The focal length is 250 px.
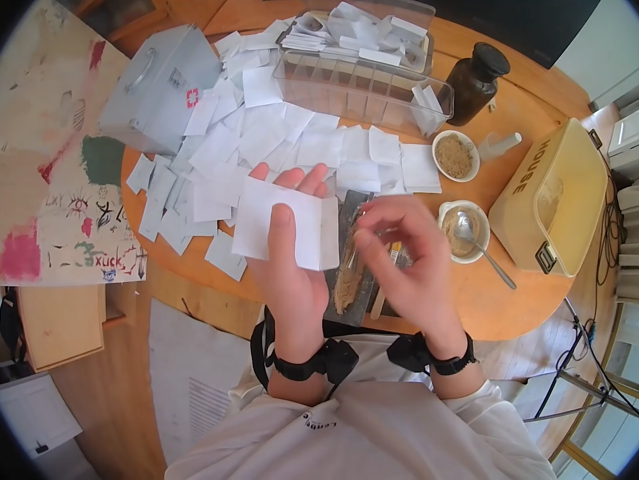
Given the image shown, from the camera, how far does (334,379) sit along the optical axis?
10.89 inches

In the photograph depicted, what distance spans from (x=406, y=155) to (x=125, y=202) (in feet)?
1.948

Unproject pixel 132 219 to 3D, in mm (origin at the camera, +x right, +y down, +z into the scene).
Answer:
(-410, -40, 421)

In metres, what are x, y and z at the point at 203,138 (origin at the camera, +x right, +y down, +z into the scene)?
(-0.214, -0.181, 0.385)

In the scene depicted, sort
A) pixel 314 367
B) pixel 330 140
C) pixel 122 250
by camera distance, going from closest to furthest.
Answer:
1. pixel 314 367
2. pixel 330 140
3. pixel 122 250

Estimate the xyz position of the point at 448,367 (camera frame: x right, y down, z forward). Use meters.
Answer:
(0.140, 0.143, 0.219)

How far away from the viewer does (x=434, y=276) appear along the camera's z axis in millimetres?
180

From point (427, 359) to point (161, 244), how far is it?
47.6 cm

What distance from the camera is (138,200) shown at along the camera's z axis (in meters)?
0.418

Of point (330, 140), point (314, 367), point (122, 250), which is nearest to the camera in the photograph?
point (314, 367)

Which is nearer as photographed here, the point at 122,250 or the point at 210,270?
the point at 210,270

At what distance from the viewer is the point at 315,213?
0.702ft

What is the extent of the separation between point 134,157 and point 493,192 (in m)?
0.754

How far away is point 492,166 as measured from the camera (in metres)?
0.369

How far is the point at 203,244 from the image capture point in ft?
1.299

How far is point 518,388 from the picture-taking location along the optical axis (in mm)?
812

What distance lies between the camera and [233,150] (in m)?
0.381

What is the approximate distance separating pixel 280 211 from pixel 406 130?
33.8 centimetres

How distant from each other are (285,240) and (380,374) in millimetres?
318

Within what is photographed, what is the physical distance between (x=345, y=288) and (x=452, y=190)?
0.815 feet

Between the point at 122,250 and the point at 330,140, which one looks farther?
the point at 122,250

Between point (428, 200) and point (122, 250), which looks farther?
point (122, 250)

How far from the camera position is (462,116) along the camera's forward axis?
34.9 cm
